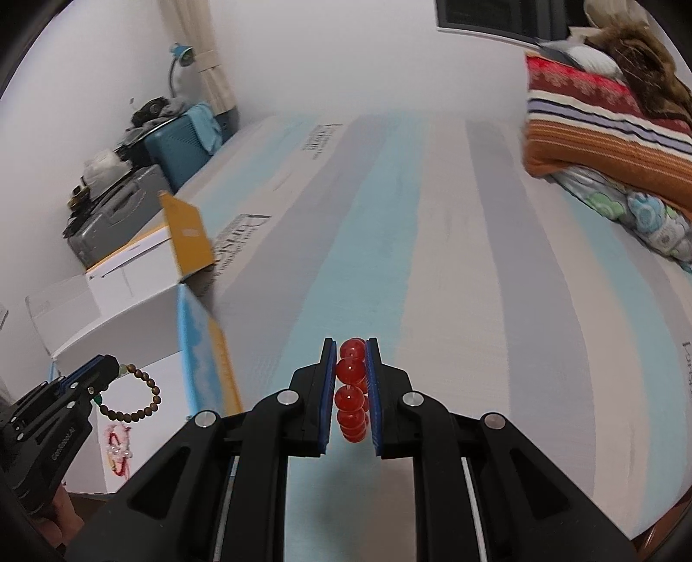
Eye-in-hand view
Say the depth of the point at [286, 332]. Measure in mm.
about 359 mm
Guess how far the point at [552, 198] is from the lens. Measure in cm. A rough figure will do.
about 55 cm
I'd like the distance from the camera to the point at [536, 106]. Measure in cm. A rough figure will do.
about 51 cm
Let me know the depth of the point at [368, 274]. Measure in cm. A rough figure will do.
about 42 cm
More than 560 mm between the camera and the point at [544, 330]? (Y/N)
N
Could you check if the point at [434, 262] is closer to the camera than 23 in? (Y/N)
Y
